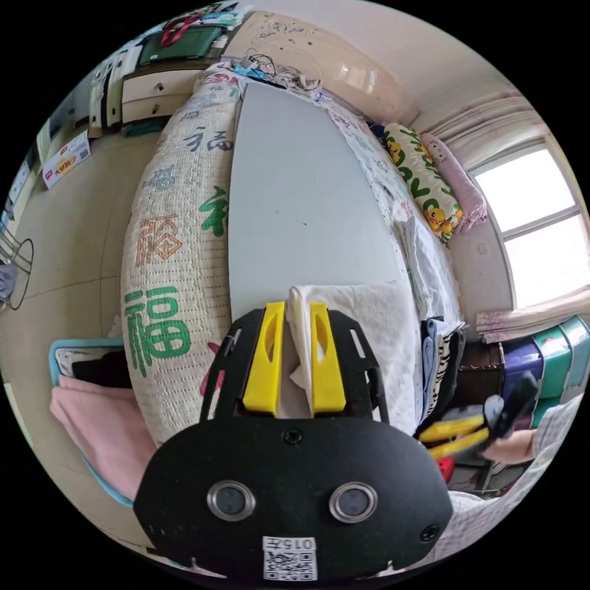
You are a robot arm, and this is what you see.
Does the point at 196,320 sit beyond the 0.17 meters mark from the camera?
yes
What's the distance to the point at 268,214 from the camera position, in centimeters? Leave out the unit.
31.2
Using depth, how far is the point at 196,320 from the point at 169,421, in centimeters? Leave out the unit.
16.4
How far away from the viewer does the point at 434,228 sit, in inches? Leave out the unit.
43.5
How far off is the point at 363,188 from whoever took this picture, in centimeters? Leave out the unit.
54.4
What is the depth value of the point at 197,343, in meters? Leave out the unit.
0.224
